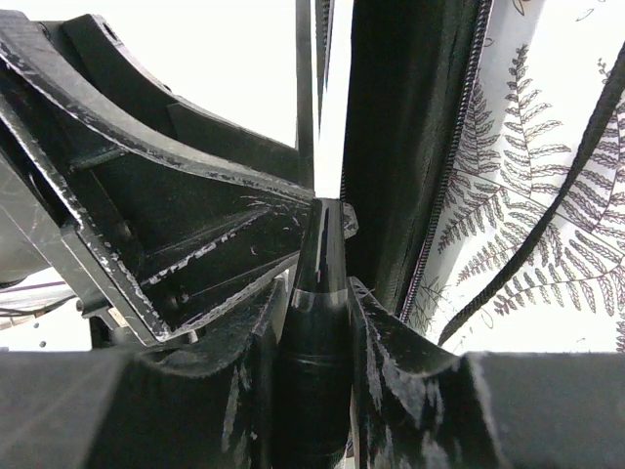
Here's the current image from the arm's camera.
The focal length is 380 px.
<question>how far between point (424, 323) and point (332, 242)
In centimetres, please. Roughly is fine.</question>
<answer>Around 12 centimetres.</answer>
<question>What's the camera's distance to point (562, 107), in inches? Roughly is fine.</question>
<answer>Depth: 5 inches.</answer>
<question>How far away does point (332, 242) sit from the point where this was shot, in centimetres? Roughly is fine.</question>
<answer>Roughly 11 centimetres from the viewpoint.</answer>
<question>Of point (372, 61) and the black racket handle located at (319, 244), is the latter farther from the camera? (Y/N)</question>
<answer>N</answer>
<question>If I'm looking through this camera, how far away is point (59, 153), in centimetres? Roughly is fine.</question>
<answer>Around 10 centimetres.</answer>
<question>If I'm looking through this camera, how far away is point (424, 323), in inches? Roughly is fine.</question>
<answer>That's 8 inches.</answer>
